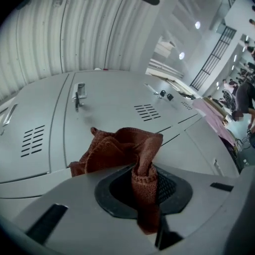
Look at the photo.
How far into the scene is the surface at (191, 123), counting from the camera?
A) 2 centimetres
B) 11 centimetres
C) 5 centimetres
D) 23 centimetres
D)

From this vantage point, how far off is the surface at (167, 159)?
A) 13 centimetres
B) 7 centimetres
A)

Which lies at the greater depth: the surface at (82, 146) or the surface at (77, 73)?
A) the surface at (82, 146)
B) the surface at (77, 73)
B)

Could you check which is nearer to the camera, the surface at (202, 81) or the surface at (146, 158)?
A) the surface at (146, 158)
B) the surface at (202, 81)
A)

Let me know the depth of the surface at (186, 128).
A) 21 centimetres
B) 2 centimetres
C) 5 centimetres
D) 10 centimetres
A)

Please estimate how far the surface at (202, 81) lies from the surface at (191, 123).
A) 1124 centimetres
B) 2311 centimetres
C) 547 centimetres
C)

